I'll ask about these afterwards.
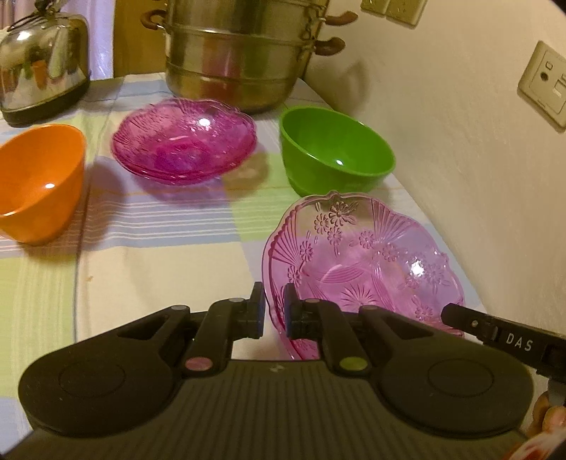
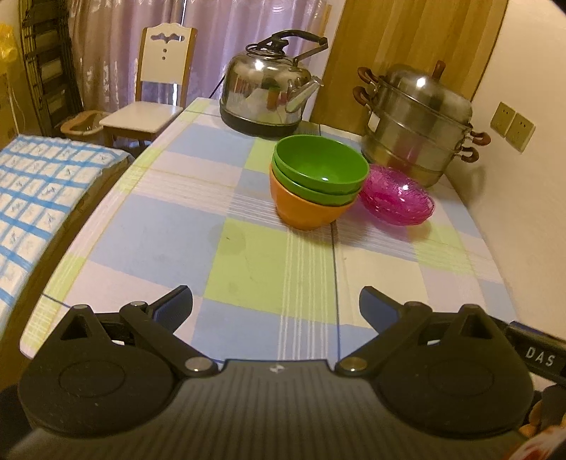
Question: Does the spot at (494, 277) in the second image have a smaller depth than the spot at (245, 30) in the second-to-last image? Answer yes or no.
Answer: no

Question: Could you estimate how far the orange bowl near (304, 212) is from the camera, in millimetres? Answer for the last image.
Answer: about 385 mm

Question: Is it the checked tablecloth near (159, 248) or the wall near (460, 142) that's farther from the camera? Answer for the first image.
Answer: the wall

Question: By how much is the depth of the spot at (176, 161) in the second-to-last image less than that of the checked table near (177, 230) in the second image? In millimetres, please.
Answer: 63 mm

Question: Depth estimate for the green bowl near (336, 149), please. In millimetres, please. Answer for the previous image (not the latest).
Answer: about 362 mm

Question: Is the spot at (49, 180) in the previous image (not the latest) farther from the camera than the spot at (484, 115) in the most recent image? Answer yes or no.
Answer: no

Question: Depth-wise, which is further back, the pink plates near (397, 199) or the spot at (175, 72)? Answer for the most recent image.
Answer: the spot at (175, 72)

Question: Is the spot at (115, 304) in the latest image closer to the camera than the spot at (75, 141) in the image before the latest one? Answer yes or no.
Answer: no

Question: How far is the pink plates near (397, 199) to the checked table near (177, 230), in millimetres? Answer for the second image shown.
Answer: about 449 mm

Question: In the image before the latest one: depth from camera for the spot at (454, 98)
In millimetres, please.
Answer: about 290 mm

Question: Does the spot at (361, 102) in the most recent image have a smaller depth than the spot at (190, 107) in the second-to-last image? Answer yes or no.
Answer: no

